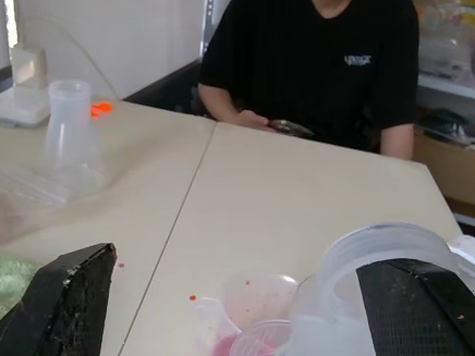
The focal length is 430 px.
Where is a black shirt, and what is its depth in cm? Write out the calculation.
Pixel: (311, 70)
Edges: (228, 7), (416, 79)
Span in the image = √((416 - 228)² + (79 - 7)²) = 201 px
Real span ≈ 44.2 cm
Depth = focal length × real span / span in the image = 430 × 44.2 / 201 = 94.6 cm
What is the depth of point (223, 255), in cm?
49.7
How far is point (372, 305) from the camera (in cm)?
9.5
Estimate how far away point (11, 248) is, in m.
0.451
